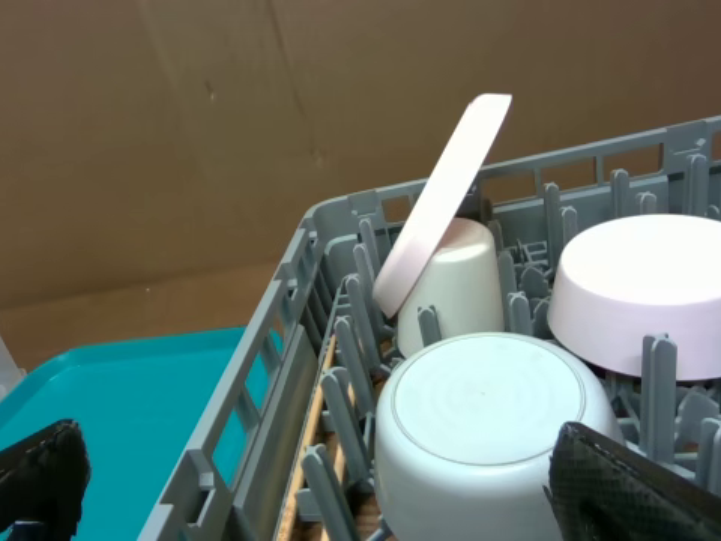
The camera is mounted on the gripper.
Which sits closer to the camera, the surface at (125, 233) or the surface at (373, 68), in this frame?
surface at (373, 68)
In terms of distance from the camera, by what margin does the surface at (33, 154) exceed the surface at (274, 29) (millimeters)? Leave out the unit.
101
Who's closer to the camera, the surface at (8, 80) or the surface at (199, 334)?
surface at (199, 334)
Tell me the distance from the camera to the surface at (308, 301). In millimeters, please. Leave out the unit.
426
